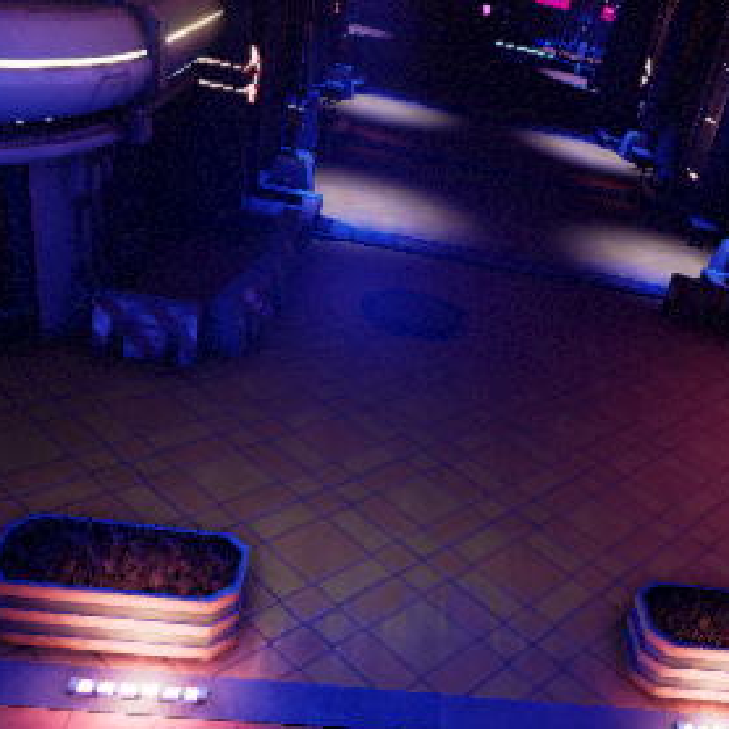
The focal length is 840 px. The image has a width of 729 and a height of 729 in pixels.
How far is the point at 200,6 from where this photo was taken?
50.3 ft

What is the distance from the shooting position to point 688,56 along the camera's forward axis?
31601 mm

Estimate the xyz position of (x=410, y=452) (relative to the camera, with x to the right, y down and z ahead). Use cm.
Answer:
(74, 131, 1224)

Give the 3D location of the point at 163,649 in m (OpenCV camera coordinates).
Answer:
(-1.84, 2.75, 8.36)

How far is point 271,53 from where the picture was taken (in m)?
23.1

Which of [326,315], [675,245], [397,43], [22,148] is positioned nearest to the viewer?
[22,148]

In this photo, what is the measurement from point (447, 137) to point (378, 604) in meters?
24.0

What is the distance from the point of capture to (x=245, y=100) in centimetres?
1778

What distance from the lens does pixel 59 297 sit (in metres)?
13.6

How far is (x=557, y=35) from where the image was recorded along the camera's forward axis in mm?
63376

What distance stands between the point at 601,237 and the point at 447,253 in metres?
5.94

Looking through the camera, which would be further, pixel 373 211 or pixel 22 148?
pixel 373 211

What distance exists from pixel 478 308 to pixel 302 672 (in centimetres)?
1033

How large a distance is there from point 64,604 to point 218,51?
39.8 feet

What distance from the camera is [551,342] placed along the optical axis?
16.4 m

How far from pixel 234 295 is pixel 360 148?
14.4 meters

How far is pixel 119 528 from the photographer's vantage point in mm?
8939

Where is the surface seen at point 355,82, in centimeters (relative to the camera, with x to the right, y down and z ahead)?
(3, -1067, 3405)

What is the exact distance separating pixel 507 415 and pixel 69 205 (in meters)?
7.04

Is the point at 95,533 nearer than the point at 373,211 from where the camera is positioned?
Yes

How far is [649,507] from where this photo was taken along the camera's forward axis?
11.7 m

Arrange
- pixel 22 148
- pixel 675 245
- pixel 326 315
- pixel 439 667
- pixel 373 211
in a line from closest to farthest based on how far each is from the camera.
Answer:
pixel 439 667
pixel 22 148
pixel 326 315
pixel 373 211
pixel 675 245

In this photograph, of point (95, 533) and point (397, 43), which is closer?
point (95, 533)
